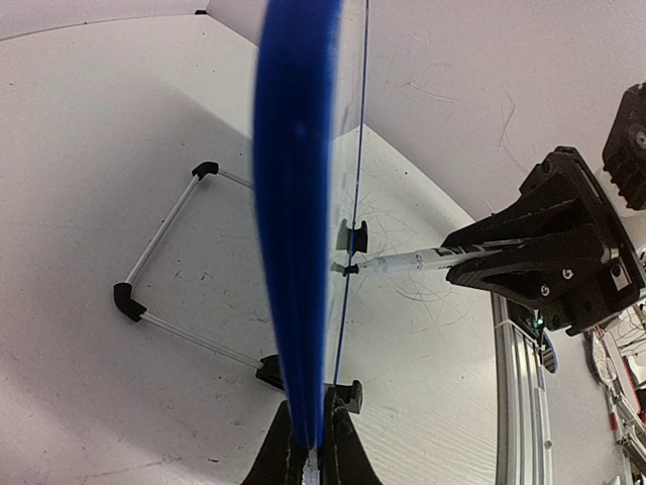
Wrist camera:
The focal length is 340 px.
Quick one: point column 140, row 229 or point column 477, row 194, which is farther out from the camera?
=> point column 477, row 194
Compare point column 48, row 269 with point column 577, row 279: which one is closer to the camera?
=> point column 577, row 279
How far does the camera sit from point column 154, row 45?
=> 39.2 centimetres
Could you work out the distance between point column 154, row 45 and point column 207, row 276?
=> 36.3 centimetres
